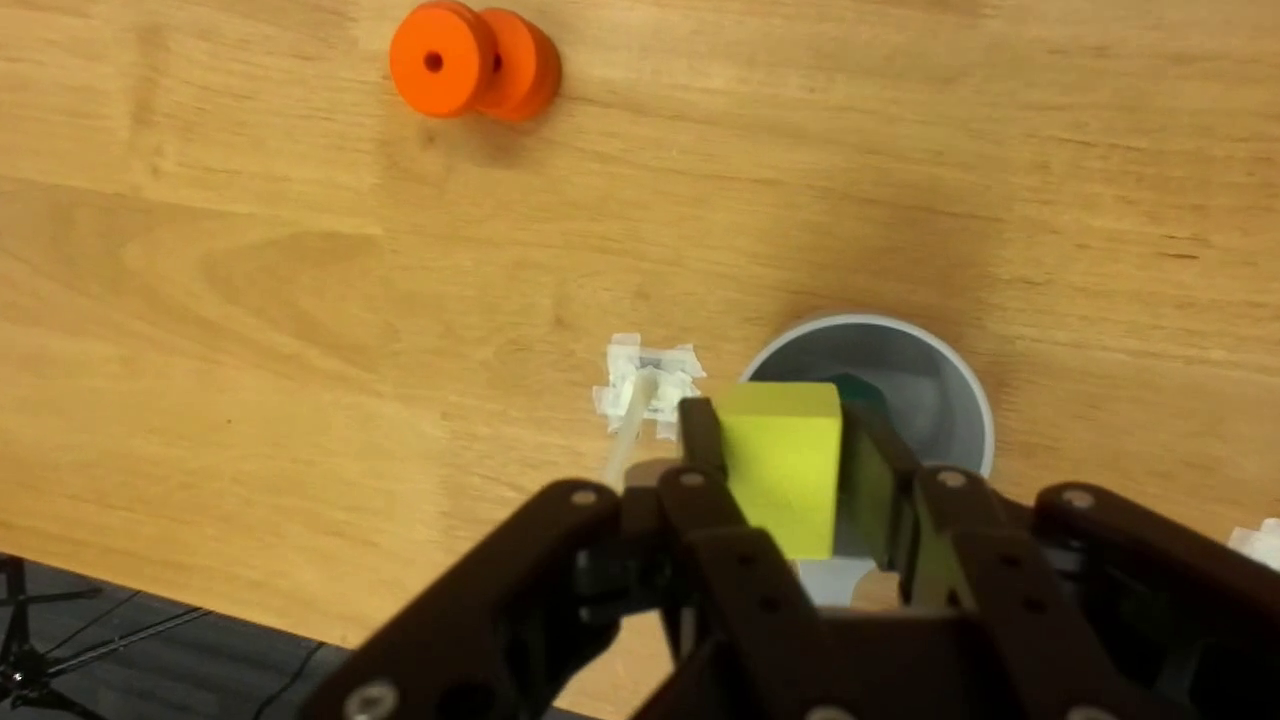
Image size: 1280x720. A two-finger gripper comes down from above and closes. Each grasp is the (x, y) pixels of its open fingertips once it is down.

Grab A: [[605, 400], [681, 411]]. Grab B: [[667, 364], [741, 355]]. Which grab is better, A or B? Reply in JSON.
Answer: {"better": "A", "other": "misses"}

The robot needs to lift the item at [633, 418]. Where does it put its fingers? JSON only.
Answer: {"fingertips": [[607, 411], [675, 399]]}

